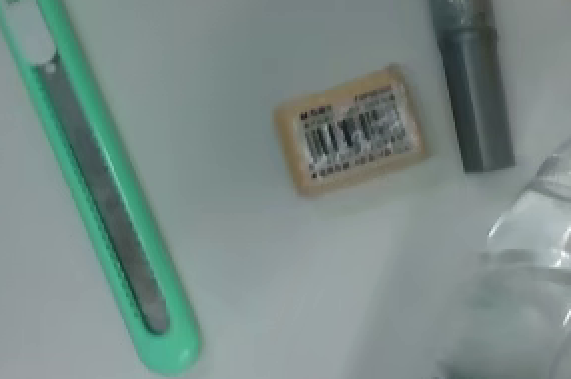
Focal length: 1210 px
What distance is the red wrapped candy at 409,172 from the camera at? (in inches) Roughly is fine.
I can't tell, because I don't see any red wrapped candy.

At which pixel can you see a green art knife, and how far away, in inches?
80,160, 12 in

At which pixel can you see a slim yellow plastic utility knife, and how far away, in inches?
No slim yellow plastic utility knife in view, so I can't say.

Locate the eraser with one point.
354,130

